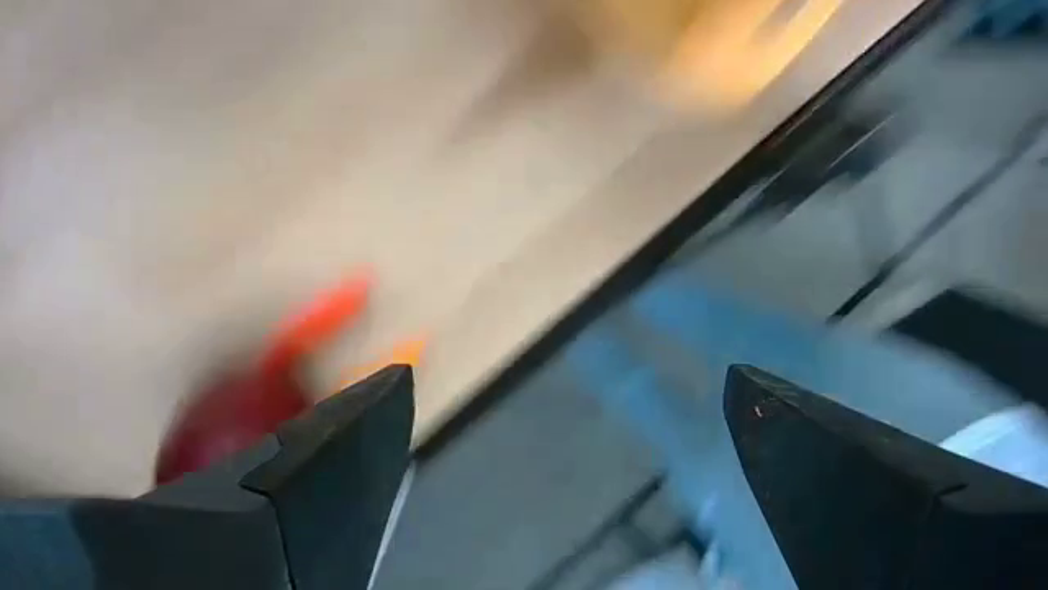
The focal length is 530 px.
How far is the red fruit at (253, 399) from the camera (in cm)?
24.1
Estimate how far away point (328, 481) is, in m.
0.070
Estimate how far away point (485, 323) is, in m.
0.294
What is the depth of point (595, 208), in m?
0.291
